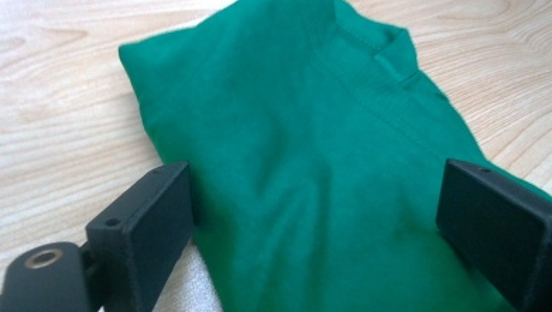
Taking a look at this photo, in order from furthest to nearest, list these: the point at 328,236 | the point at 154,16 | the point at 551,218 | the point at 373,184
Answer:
1. the point at 154,16
2. the point at 373,184
3. the point at 328,236
4. the point at 551,218

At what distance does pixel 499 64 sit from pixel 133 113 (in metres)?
0.226

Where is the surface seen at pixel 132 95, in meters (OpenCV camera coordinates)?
(-0.062, -0.026, 0.133)

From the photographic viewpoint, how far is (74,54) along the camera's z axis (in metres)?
0.141

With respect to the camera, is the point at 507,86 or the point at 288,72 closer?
the point at 288,72

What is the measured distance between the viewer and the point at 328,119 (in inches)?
4.89

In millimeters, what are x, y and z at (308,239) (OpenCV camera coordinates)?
(9, 22, 81)

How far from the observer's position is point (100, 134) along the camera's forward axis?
0.120 m

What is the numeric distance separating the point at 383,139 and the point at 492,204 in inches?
2.08

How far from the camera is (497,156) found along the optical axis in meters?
0.151

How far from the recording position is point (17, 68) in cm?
13.1

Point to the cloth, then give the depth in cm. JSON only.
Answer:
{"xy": [322, 164], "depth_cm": 11.0}

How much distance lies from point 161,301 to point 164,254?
29 mm

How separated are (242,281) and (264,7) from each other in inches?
4.07

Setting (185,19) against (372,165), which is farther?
(185,19)

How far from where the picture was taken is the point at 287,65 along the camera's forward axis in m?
0.127

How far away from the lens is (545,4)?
0.897ft

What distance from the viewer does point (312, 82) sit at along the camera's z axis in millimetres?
131
